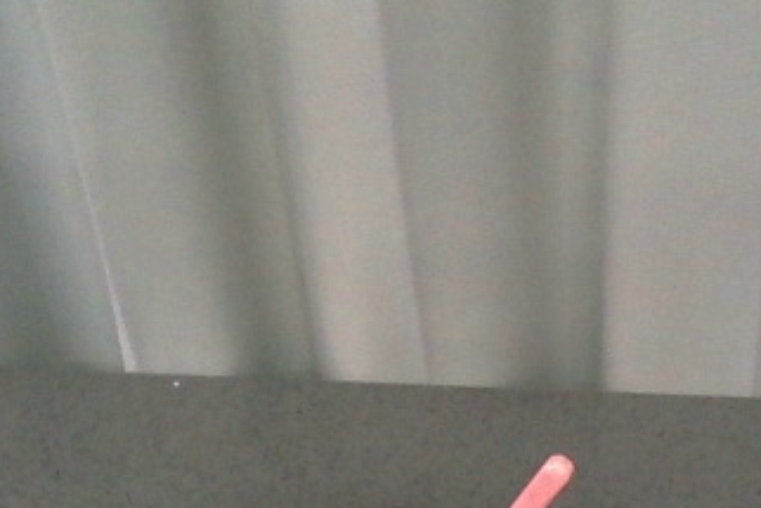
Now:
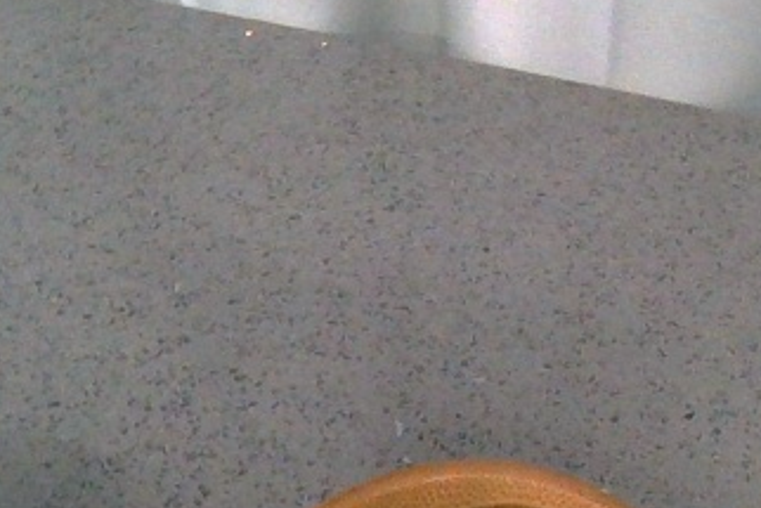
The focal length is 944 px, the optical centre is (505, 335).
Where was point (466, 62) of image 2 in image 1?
[332, 382]
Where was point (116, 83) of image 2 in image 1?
[84, 427]
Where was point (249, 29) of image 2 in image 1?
[176, 381]
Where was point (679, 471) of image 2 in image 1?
out of view
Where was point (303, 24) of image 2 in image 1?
[216, 373]
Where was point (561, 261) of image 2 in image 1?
[404, 493]
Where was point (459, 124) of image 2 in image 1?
[329, 420]
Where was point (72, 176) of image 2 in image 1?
[57, 489]
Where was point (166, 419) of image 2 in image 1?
out of view
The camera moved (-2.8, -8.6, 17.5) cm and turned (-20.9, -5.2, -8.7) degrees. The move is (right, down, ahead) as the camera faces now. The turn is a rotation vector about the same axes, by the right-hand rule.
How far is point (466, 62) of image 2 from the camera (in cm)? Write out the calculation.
Match in image 1: (332, 382)
Lens distortion: small
With the camera's turn undone = (332, 382) rotated by (20.9, 5.2, 8.7) degrees = (435, 8)
Disparity in y = 8 − 62 = -54 px
Pixels from centre = 8 − 335 = -327 px
Depth = (focal length × move down − pixels from centre × move ahead) / disparity = (944 × (-8.6) − (-327) × 17.5) / (-54) = (-8118.4 − (-5722.5)) / (-54) = -2395.9 / (-54) = 44.4 cm
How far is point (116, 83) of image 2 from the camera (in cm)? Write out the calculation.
Match in image 1: (84, 427)
Lens distortion: small
With the camera's turn undone = (84, 427) rotated by (20.9, 5.2, 8.7) degrees = (185, 20)
Disparity in x = 185 − 116 = 69 px
Pixels from centre = 185 − 505 = -320 px
Depth = (focal length × move right − pixels from centre × move ahead) / disparity = (944 × (-2.8) − (-320) × 17.5) / 69 = (-2643.2 − (-5600)) / 69 = 2956.8 / 69 = 42.9 cm
